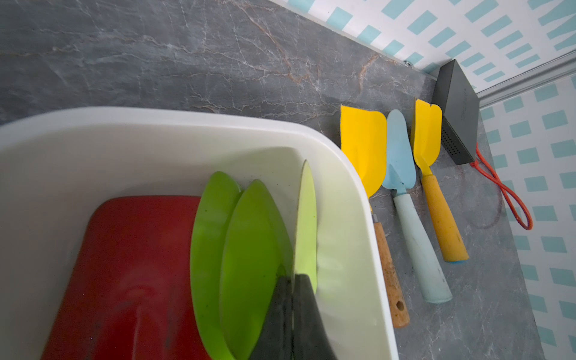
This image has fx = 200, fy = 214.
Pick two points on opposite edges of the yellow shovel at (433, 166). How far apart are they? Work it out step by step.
Real size ~ 19.8 cm
Edge pixels: (421, 100), (451, 261)
Size in the image = sqrt((451 - 421)**2 + (261 - 100)**2) = 164 px
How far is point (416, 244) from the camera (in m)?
0.213
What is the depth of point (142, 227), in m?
0.103
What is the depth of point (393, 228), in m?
0.230
